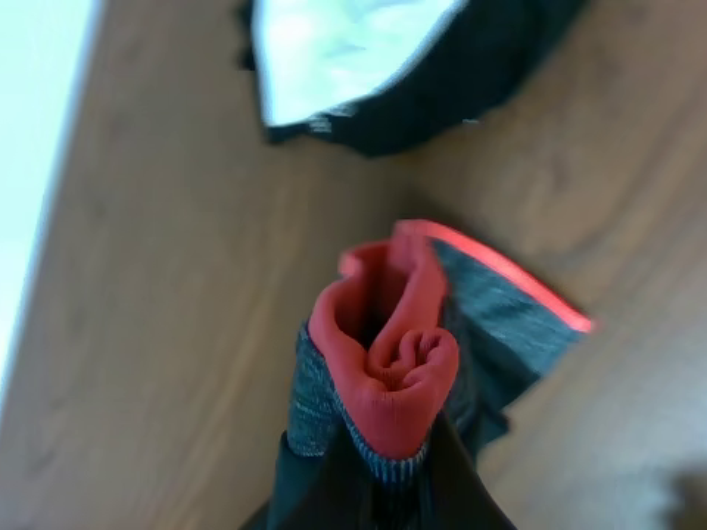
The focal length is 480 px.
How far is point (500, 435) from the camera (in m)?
0.33
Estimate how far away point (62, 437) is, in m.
0.56
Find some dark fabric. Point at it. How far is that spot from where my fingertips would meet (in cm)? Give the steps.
Where the fingertips would meet: at (396, 438), depth ≈ 9.5 cm
Dark fabric: at (495, 43), depth ≈ 27.8 cm
Forward = object depth - fingertip depth = 27.8 - 9.5 = 18.3 cm
Right of the fingertips ≈ 5.7 cm
Down from the fingertips ≈ -16.3 cm
Straight-line distance = √(forward² + right² + down²) = √(18.3² + 5.7² + (-16.3)²) = 25.2 cm
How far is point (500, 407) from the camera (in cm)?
32.7
